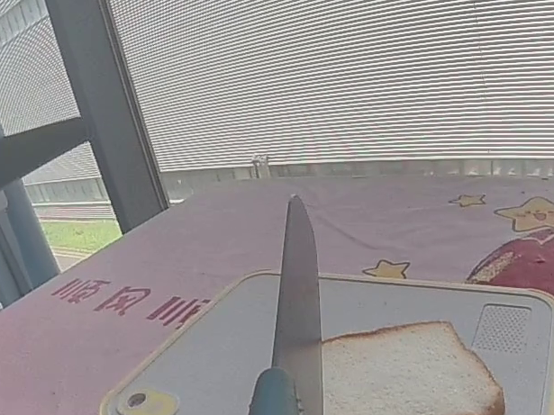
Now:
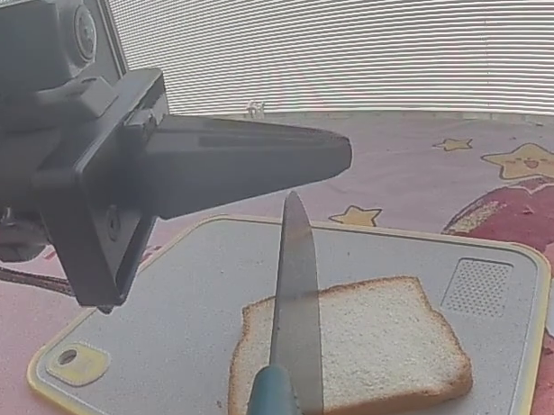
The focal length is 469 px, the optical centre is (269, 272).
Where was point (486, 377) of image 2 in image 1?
[517, 403]
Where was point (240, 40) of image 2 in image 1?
[254, 100]
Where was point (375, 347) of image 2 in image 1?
[421, 382]
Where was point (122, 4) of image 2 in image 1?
[140, 65]
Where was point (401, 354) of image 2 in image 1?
[444, 386]
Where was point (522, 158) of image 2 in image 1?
[531, 212]
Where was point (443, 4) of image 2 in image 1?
[448, 63]
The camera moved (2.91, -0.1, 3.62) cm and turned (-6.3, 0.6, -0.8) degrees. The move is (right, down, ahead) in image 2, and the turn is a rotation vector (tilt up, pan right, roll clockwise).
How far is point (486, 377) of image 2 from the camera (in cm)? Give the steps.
Match in image 1: (517, 403)
Lens distortion: too large to triangulate
Estimated depth ≈ 18.8 cm
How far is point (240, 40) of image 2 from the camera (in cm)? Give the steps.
Match in image 1: (254, 100)
Lens distortion: too large to triangulate
Estimated depth ≈ 107.5 cm
